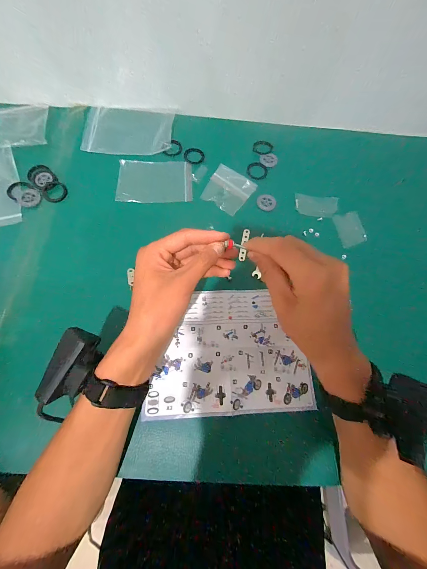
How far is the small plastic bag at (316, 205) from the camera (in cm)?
41.1
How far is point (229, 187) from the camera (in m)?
0.392
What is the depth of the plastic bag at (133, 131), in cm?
44.2
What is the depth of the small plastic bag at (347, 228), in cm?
39.6
